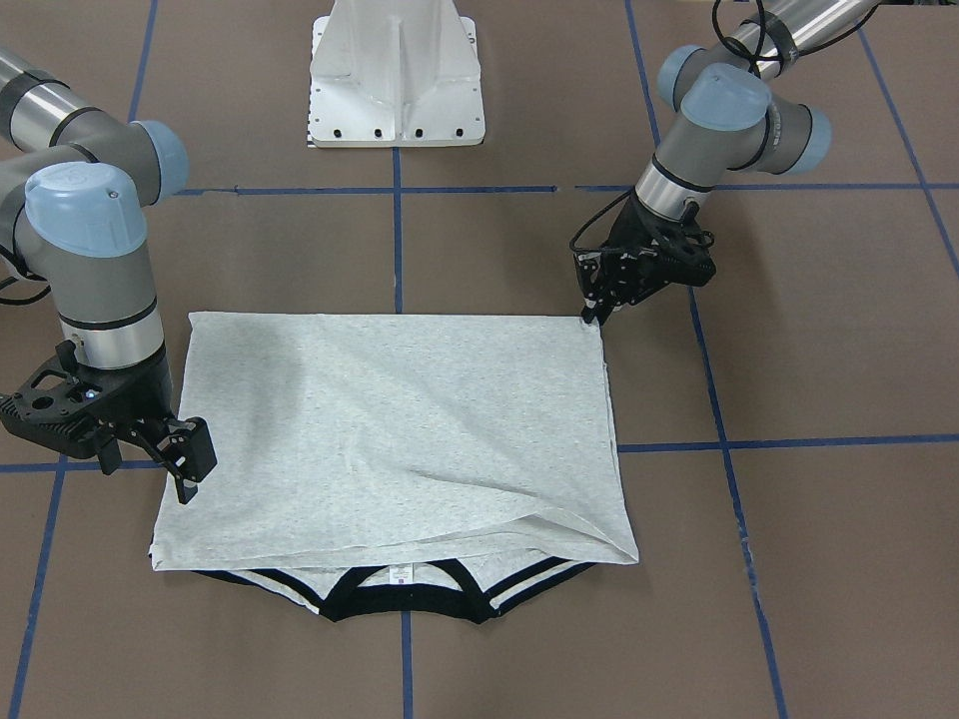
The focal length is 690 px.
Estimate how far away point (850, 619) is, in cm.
77.7
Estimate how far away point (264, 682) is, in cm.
72.4
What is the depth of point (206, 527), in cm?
77.2
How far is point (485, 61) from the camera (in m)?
1.104
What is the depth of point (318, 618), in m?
0.751
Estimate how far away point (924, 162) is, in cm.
107.0
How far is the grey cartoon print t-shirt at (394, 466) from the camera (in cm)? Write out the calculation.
Real size ~ 37.0 cm
Edge pixels: (394, 313), (394, 618)
Size in pixels = 618 - 313 = 305 px
Distance from the camera = focal length * real size / size in pixels = 690 * 37.0 / 305 = 83.7 cm
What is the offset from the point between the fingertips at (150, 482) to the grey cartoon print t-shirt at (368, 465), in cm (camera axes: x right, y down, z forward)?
20.8, -0.1, 10.9
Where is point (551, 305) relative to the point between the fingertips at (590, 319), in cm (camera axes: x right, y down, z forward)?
-4.8, -2.0, 2.3
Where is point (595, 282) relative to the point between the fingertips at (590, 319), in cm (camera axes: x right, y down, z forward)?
-0.5, -4.2, -5.6
